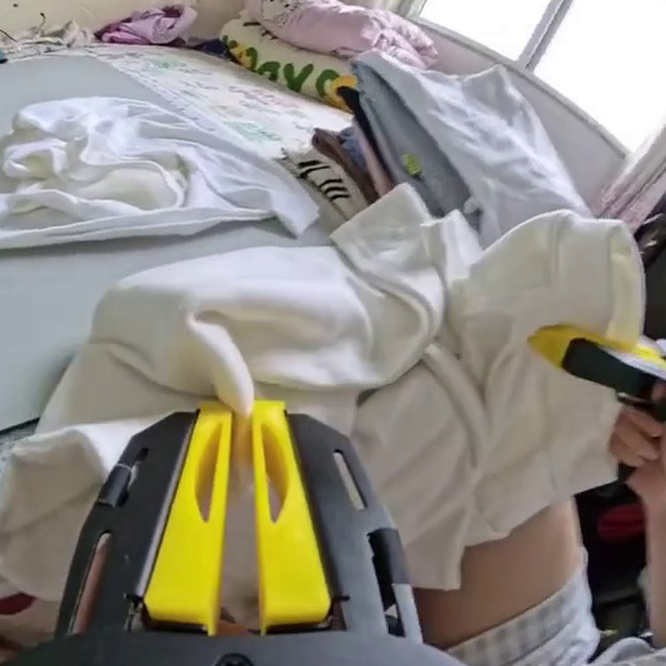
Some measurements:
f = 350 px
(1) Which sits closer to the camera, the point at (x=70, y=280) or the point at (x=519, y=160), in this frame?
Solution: That's the point at (x=70, y=280).
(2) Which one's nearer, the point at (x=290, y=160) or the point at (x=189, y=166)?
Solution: Pretty sure it's the point at (x=189, y=166).
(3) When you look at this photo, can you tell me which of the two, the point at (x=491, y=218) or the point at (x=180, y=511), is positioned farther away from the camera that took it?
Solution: That's the point at (x=491, y=218).
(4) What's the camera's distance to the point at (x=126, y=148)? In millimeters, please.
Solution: Depth: 352 millimeters.
